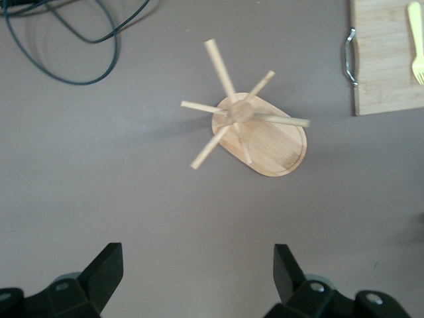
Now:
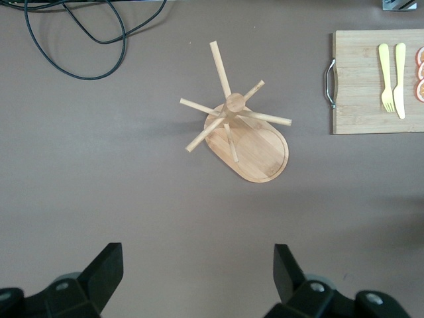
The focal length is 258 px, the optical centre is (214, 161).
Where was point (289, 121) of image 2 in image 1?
[306, 121]
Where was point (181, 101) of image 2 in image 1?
[183, 103]
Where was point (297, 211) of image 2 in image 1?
[320, 202]
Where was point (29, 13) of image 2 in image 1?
[11, 19]
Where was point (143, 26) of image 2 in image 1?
[134, 18]
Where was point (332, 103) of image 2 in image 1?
[354, 81]
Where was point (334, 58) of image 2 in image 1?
[353, 28]
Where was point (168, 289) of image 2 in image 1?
[192, 289]
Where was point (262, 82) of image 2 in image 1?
[272, 72]
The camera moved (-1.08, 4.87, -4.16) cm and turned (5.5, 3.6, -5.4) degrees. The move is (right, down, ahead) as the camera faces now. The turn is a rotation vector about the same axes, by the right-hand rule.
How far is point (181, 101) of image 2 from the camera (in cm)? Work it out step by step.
Same point in image 1: (183, 103)
Lens distortion: small
Corrected for the turn = (183, 103) rotated by (-5.5, -3.6, 5.4) degrees = (172, 125)
Shift in y = 125 - 101 = 24 px
Pixels from centre = 125 - 161 = -36 px
Depth = (focal length · move down - pixels from centre · move ahead) / shift = (258 · 4.87 - (-36) · (-4.16)) / 24 = (1256.46 - 149.76) / 24 = 1106.7 / 24 = 46.1 cm
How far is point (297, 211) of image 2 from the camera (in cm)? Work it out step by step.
Same point in image 1: (320, 202)
Lens distortion: small
Corrected for the turn = (320, 202) rotated by (-5.5, -3.6, 5.4) degrees = (298, 236)
Shift in y = 236 - 211 = 25 px
Pixels from centre = 236 - 161 = 75 px
Depth = (focal length · move down - pixels from centre · move ahead) / shift = (258 · 4.87 - 75 · (-4.16)) / 25 = (1256.46 - (-312)) / 25 = 1568.46 / 25 = 62.7 cm
